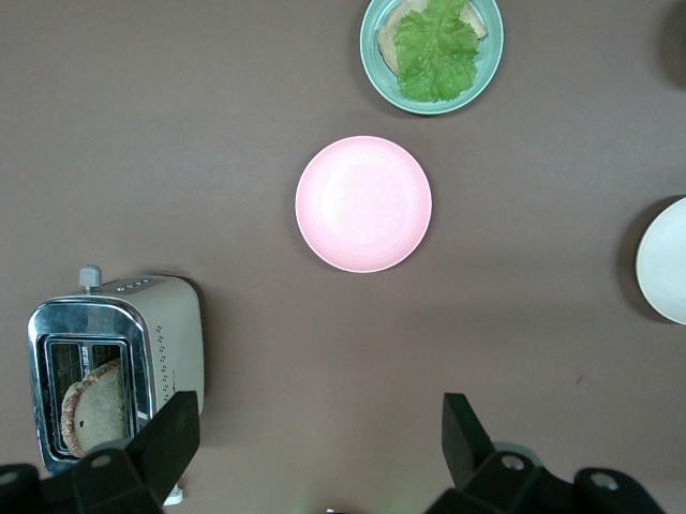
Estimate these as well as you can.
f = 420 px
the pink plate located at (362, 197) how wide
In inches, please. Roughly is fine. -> 8
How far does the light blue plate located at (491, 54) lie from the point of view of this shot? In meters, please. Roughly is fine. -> 0.58
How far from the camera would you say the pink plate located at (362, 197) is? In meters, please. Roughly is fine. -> 0.63
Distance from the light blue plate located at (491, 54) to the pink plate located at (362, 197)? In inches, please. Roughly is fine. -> 11
